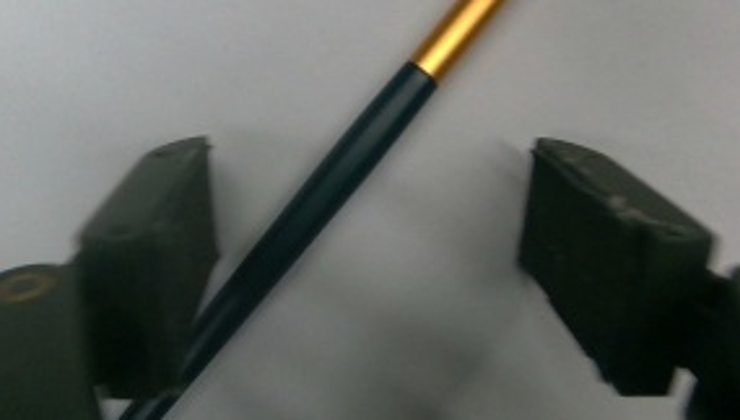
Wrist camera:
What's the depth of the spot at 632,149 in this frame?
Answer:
It's about 0.107 m away.
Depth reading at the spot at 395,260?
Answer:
0.106 m or so.
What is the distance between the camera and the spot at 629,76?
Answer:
Close to 0.106 m.
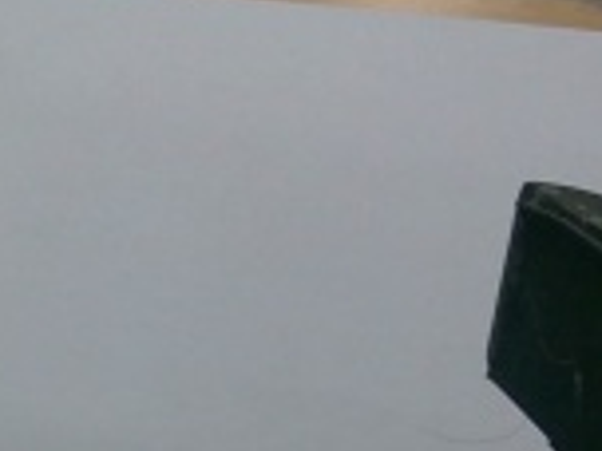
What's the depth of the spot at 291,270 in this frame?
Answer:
It's about 0.227 m away.
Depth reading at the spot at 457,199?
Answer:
0.267 m or so.
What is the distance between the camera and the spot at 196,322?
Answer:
Close to 0.207 m.
